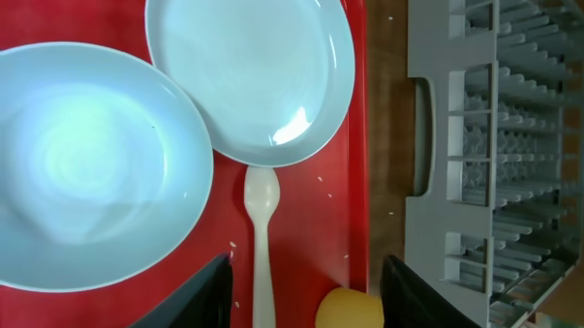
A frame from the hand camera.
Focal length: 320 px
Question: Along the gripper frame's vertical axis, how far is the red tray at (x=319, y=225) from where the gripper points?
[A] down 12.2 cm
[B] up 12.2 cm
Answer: A

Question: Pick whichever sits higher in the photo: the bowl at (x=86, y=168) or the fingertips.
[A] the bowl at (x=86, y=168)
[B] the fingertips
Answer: A

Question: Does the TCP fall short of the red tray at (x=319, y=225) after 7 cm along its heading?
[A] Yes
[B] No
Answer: A

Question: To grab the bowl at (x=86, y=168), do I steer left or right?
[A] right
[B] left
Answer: B

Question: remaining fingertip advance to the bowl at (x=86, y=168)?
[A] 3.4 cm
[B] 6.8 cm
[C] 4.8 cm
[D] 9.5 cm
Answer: D

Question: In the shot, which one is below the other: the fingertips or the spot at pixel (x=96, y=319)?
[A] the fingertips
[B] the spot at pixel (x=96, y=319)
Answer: B

